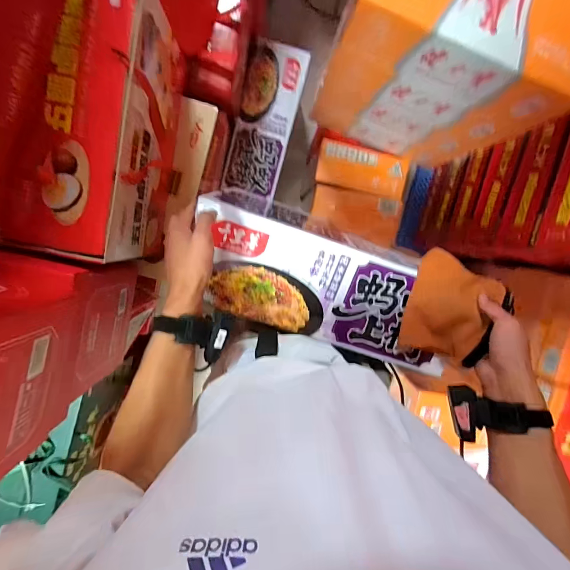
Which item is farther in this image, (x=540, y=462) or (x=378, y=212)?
(x=378, y=212)

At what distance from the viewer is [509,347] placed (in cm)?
43.9

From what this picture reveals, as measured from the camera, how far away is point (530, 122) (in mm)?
624

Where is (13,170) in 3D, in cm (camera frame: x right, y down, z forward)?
(-38.7, -16.2, 47.1)

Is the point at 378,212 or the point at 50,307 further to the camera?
the point at 378,212

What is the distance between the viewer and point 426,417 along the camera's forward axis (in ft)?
3.195

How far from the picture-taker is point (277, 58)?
0.999 meters

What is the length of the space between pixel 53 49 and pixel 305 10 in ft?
3.541

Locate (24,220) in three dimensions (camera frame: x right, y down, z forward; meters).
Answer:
(-0.385, -0.095, 0.491)

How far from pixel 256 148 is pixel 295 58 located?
285 millimetres

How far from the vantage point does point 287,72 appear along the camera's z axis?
1.010m

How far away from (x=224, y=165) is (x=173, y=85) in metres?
0.381

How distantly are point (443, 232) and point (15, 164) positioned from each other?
117.9cm

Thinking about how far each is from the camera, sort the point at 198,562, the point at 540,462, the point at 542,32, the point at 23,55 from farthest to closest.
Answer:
the point at 542,32
the point at 23,55
the point at 540,462
the point at 198,562

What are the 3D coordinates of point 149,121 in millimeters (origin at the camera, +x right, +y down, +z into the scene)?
(-229, -276, 558)

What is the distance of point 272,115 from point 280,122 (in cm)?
3.5

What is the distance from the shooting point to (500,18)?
499 millimetres

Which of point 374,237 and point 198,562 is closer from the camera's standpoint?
point 198,562

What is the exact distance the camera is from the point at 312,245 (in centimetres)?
52.4

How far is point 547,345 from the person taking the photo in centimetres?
90.8

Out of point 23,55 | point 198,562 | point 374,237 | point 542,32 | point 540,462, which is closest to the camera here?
point 198,562

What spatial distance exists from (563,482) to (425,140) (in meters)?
0.747

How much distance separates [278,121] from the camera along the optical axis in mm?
1026
